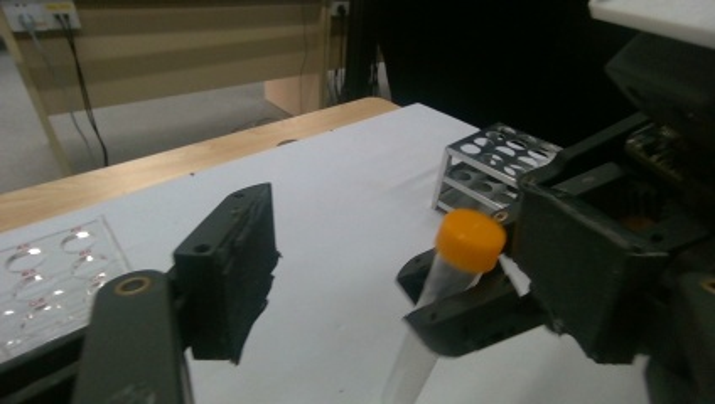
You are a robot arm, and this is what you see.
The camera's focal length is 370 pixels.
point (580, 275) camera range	3.0 in
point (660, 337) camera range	2.6 in
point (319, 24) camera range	65.6 in
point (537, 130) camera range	40.8 in
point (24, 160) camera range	62.6 in
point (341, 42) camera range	70.6 in
